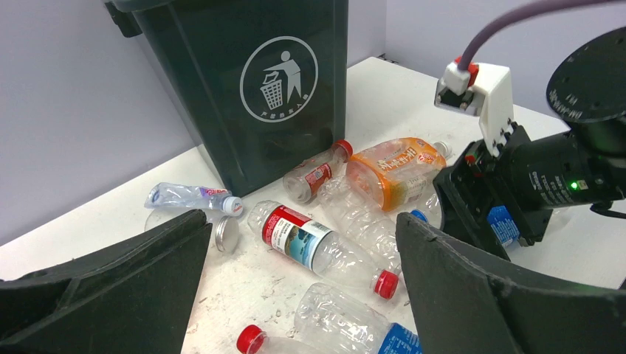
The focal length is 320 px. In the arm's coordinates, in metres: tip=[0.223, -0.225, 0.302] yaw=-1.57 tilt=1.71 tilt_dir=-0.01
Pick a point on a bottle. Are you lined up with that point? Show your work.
Bottle: at (322, 250)
Where the gripper would land, going straight down: below the image
Error right in the image ≈ -0.008 m
Error up in the image ≈ 0.145 m
Image right, in the arm's axes = (cos(yaw), sin(yaw)) = (cos(-1.57), sin(-1.57)) = (0.001, -1.000)
Image up, in the arm's axes = (-sin(yaw), cos(yaw)) = (1.000, 0.001)
Move = error right × image right + error up × image up = -0.008 × (0.001, -1.000) + 0.145 × (1.000, 0.001) = (0.145, 0.008) m
Target = tip + move = (0.223, -0.225) + (0.145, 0.008) = (0.368, -0.217) m
Distance to move = √(0.145² + 0.008²) = 0.145 m
Lined up (within 0.02 m)? 0.145 ≥ 0.02, so no
